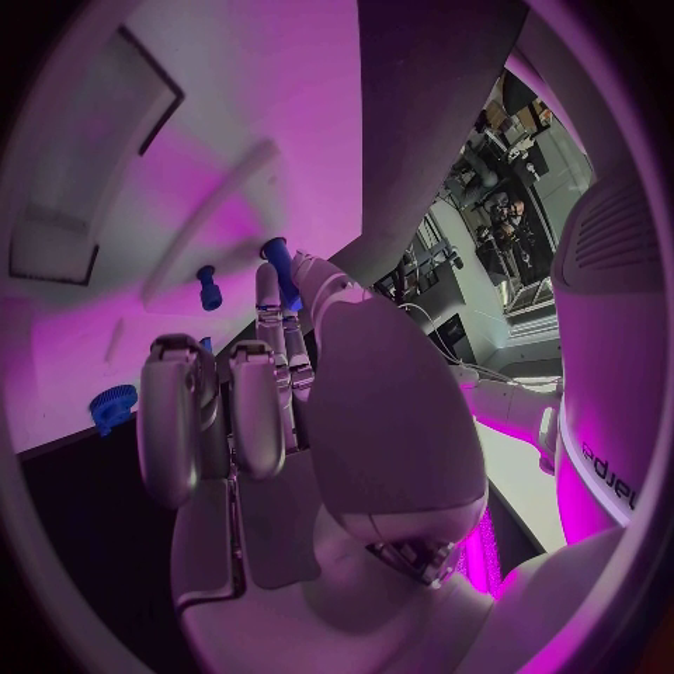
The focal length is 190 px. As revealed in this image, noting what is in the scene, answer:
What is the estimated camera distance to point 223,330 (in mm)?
197

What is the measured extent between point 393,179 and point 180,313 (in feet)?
0.689

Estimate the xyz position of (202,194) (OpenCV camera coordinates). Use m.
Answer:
(-0.058, -0.051, 0.064)

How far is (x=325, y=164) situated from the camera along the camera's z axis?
0.320ft

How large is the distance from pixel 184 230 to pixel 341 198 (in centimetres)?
11.4

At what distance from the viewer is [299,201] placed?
0.112 metres

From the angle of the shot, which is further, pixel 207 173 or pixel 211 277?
pixel 211 277

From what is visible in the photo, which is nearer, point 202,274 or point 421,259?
point 202,274

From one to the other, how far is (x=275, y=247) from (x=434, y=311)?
147.1 centimetres

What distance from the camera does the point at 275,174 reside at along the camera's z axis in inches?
3.26

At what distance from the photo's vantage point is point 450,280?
50.97 inches

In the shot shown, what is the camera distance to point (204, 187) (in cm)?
6.2

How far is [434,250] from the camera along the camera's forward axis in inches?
47.88

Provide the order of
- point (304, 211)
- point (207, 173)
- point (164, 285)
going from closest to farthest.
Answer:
point (207, 173) → point (164, 285) → point (304, 211)

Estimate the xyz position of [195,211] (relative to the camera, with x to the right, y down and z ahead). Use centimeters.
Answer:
(-6.4, -4.7, 6.8)

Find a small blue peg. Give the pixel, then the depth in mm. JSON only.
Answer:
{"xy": [281, 271], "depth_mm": 124}

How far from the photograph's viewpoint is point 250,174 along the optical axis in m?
0.073

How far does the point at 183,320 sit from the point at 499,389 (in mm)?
541
